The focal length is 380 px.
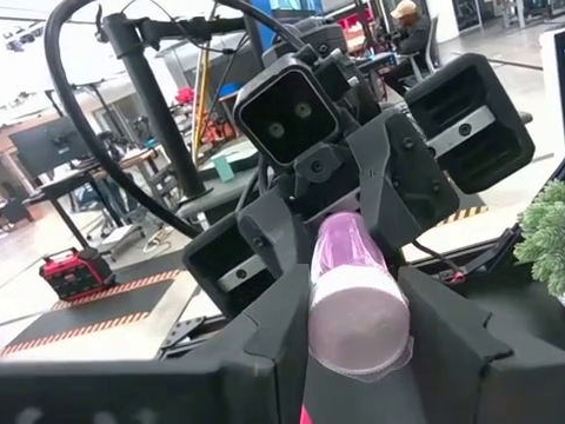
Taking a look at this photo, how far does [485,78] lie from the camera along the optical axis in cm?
17.4

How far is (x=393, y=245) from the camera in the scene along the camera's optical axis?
5.44 inches

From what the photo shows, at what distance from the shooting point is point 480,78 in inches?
6.90

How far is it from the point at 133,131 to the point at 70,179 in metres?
1.322

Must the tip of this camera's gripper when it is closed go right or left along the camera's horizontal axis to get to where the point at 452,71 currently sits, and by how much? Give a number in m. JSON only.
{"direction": "right", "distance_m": 0.062}

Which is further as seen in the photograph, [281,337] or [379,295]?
[379,295]

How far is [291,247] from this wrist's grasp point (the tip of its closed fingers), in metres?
0.060

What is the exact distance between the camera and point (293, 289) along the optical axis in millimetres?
88

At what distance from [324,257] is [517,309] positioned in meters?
0.395

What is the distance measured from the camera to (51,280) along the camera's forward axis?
350.7 centimetres

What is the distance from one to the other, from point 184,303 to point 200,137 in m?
1.924

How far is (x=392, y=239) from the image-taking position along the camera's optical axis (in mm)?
140

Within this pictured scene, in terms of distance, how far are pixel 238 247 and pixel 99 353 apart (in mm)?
2724

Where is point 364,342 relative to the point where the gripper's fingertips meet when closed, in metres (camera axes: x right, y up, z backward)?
(0.000, -0.013, 0.013)

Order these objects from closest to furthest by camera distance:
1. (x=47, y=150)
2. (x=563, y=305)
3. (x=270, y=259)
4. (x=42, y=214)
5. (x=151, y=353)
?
(x=270, y=259)
(x=563, y=305)
(x=151, y=353)
(x=47, y=150)
(x=42, y=214)

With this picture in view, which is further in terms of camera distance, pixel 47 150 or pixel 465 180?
pixel 47 150

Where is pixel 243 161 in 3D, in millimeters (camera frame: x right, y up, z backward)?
(-91, 119, -927)

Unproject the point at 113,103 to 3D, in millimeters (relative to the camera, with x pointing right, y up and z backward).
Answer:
(-2066, 1343, -4925)

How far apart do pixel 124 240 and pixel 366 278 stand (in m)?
4.548

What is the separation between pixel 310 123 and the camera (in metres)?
0.212

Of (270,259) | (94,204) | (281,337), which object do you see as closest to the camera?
(281,337)

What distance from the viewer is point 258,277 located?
230 millimetres

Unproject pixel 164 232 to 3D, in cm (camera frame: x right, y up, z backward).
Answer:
(-127.9, -22.7, -431.9)

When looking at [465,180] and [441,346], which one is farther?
[465,180]

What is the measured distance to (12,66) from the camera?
472.6cm

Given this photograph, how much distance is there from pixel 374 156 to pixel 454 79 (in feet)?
0.198

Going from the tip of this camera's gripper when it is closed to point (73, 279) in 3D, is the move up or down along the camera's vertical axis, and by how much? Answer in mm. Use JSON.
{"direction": "down", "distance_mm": 569}
